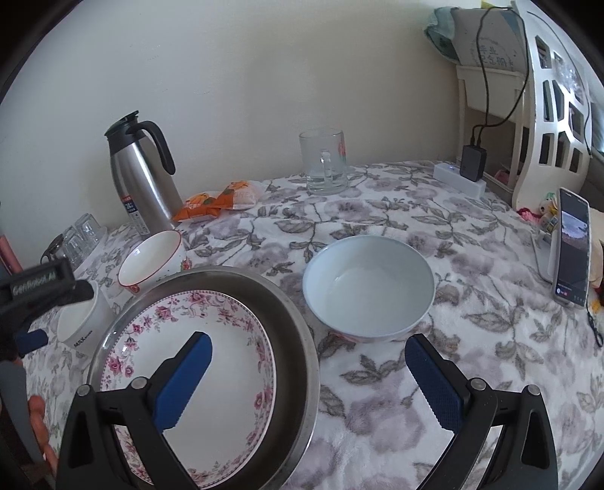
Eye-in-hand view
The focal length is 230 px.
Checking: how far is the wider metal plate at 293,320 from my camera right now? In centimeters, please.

16.4

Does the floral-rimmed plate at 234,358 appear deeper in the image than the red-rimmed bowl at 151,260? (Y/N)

N.

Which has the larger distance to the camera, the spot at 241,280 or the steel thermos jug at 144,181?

steel thermos jug at 144,181

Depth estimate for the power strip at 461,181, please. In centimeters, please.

36.0

